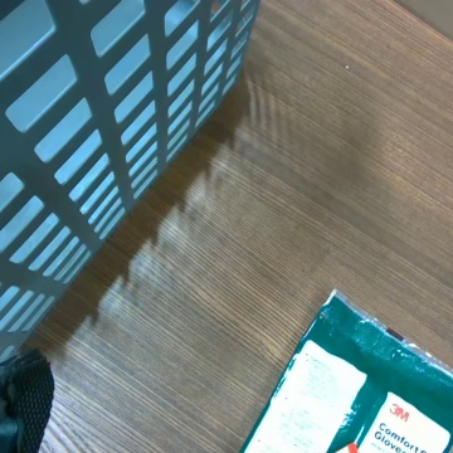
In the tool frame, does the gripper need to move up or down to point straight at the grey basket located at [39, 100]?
up
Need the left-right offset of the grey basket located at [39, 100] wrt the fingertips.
7.1 centimetres to the left
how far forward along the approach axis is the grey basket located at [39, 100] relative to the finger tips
6.1 centimetres
